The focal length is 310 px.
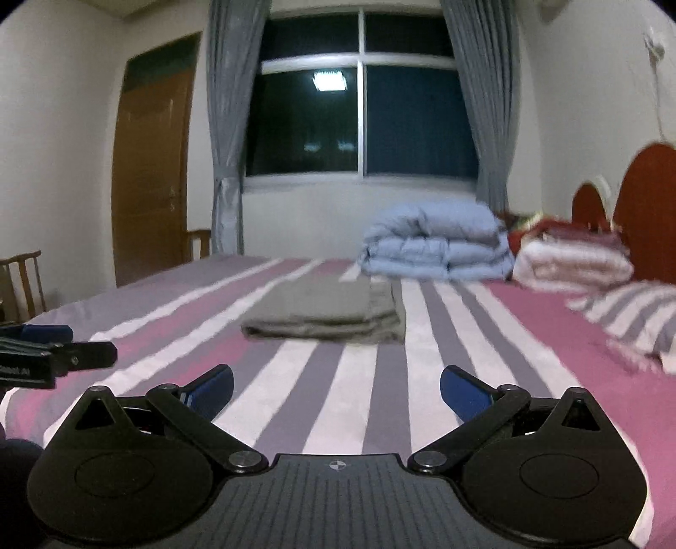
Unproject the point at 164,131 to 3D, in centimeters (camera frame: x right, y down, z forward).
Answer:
(-131.5, -120.8, 187.9)

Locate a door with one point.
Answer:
(150,178)

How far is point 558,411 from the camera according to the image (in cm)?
6.3

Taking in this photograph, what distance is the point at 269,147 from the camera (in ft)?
6.444

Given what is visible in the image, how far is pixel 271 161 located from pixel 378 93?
86.9 centimetres

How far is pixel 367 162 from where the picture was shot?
190.7 centimetres

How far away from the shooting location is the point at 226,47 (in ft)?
5.267

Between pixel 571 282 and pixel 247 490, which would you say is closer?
pixel 247 490

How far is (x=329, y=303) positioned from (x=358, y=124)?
1693mm

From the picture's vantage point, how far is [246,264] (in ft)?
4.378

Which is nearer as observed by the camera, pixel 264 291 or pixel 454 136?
pixel 264 291

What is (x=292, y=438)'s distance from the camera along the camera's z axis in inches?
11.65

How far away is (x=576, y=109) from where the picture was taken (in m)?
1.125

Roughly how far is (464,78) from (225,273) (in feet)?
6.106

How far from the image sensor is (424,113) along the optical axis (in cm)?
178.2

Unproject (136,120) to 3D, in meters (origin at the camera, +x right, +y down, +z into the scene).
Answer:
(-1.640, -1.394, 1.873)

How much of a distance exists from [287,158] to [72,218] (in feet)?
5.717

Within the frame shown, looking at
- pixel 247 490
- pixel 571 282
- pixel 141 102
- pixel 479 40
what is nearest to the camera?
pixel 247 490
